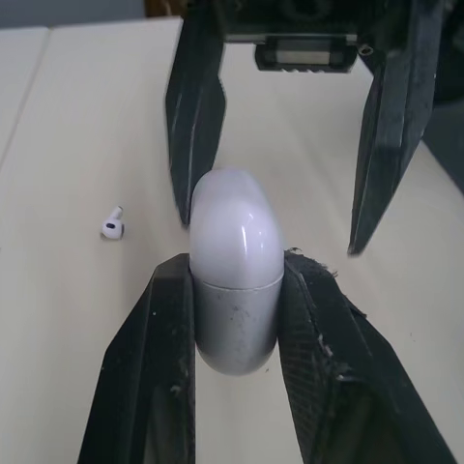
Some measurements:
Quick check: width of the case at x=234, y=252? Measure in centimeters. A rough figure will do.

2

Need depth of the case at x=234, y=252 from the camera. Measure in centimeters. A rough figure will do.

7

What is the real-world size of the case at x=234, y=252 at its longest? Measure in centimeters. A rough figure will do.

5

